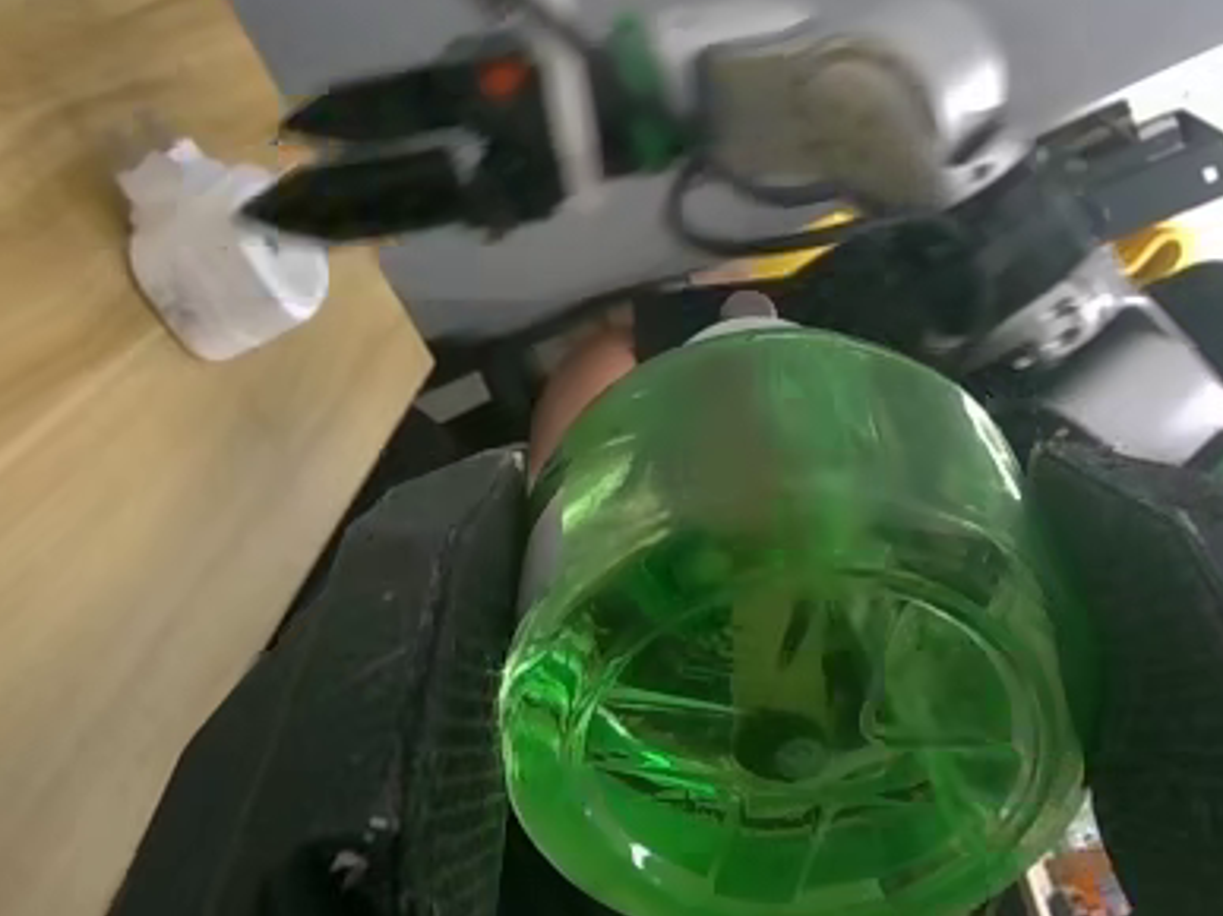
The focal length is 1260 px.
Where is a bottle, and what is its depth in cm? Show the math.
Pixel: (785, 715)
Endpoints: (519, 625), (1084, 650)
Size in pixels = √((1084 − 519)² + (650 − 625)²) = 566 px
Real size ≈ 3.7 cm
Depth = focal length × real size ÷ size in pixels = 1260 × 3.7 ÷ 566 = 8.2 cm
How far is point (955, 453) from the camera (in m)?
0.090
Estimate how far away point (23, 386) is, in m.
0.357
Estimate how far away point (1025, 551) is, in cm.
8.3
